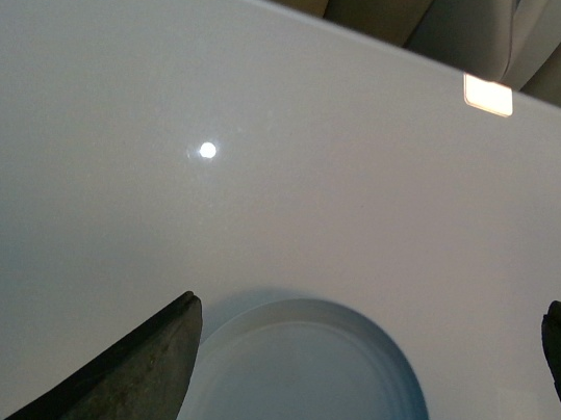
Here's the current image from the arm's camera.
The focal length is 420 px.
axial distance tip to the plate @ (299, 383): 5 inches
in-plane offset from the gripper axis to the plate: Left by 1 inch, down by 8 inches
